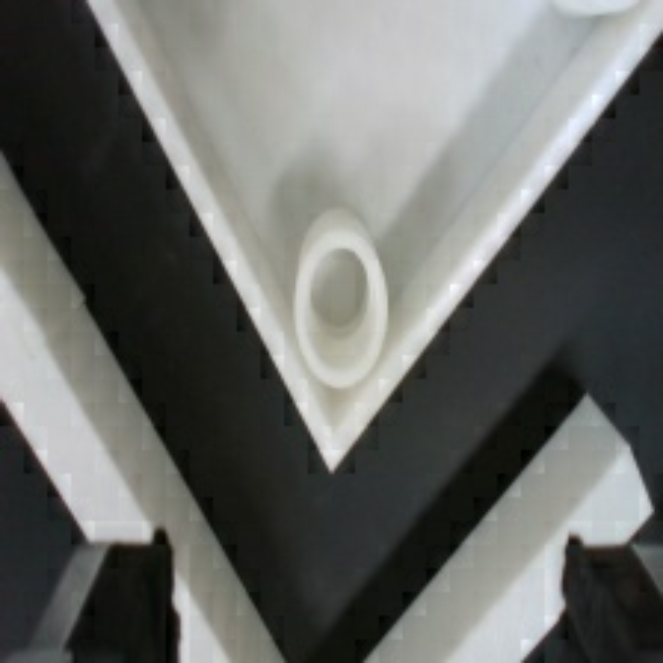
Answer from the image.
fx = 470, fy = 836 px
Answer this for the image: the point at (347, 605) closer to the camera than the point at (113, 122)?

No.

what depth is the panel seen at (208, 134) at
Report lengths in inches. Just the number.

7.0

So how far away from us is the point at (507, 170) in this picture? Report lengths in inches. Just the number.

6.8

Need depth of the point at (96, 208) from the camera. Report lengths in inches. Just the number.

7.2

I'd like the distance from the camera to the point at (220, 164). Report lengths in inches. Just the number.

7.1

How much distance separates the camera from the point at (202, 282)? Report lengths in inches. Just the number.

7.4

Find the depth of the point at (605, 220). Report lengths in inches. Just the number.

7.5

